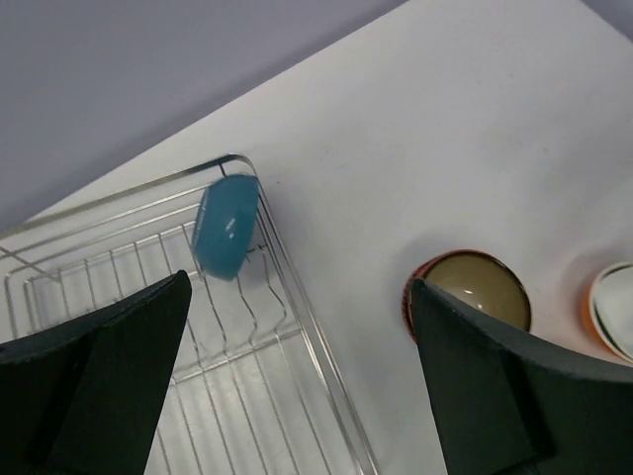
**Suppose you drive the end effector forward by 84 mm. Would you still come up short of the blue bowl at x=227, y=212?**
Yes

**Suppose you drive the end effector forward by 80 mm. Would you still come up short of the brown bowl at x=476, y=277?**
Yes

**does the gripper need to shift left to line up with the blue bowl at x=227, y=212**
Yes

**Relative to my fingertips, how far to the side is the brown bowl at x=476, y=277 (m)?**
0.173 to the right

